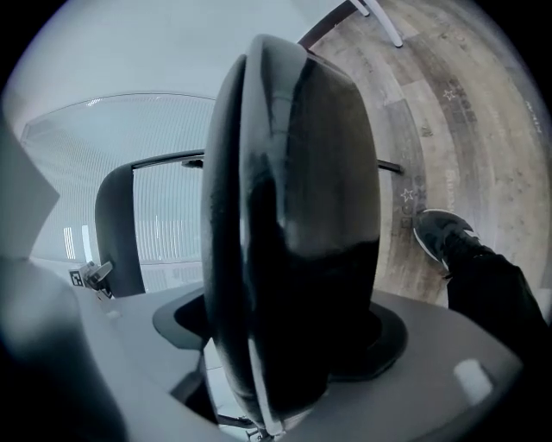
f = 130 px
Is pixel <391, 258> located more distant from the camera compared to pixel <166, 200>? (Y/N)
N
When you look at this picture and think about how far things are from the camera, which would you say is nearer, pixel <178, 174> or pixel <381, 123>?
pixel <381, 123>
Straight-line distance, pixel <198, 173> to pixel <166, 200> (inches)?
9.9
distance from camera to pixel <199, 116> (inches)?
26.3
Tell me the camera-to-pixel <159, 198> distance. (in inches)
23.6
